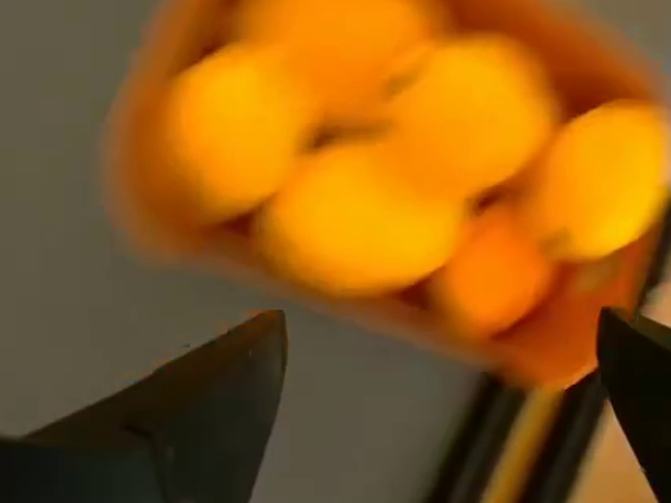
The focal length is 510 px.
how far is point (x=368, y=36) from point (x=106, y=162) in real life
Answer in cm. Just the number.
12.7

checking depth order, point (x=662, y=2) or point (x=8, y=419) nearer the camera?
point (x=8, y=419)

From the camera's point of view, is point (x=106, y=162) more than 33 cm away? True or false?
false

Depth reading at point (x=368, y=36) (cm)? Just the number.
19.2

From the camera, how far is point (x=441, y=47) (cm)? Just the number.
19.8

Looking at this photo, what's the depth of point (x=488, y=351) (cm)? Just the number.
22.3

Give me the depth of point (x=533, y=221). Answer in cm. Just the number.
22.2

